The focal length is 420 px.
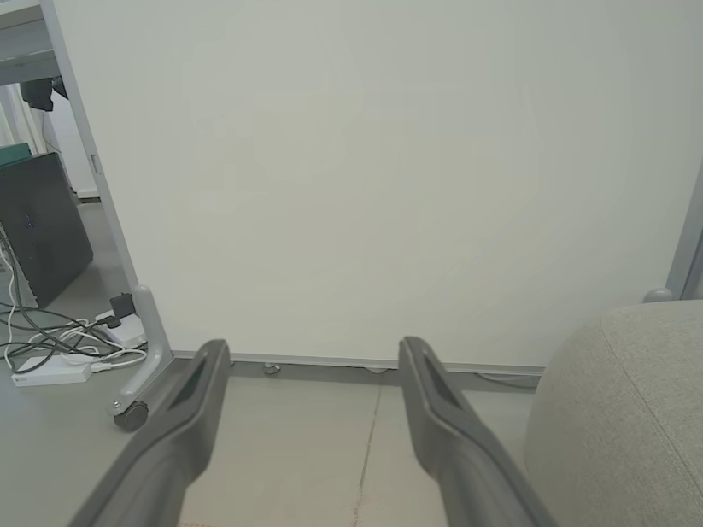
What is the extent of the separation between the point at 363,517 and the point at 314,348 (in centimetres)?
32.4

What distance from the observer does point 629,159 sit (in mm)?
631

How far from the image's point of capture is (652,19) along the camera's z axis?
560 millimetres

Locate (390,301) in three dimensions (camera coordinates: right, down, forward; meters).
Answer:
(0.068, 0.070, 0.773)

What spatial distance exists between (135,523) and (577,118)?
2.279ft

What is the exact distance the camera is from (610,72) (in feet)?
1.93

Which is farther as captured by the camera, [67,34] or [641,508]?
[67,34]

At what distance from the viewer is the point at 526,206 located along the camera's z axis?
67.4 cm

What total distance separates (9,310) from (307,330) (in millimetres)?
1079

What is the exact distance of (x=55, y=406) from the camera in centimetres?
82.9

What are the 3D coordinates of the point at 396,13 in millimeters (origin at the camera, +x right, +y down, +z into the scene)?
(59, -334, 582)

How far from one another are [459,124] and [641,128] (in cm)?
23.8

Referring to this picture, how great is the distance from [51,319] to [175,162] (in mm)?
893

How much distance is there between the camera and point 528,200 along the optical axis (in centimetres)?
67.1

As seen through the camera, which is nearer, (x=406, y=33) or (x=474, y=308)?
(x=406, y=33)

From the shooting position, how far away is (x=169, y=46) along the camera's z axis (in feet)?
2.04

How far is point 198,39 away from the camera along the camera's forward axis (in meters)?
0.61

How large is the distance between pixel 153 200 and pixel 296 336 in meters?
0.37

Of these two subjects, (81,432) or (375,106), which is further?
(81,432)

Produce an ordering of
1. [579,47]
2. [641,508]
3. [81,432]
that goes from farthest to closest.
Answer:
[81,432], [579,47], [641,508]

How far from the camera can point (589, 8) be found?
56.2 centimetres

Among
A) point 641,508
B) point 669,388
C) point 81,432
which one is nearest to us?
point 641,508

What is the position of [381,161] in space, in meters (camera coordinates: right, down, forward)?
(0.044, -0.156, 0.668)
